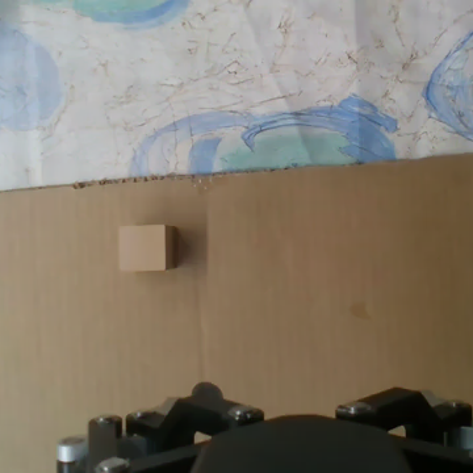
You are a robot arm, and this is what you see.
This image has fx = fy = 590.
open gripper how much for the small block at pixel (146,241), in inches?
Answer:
1.5 inches.
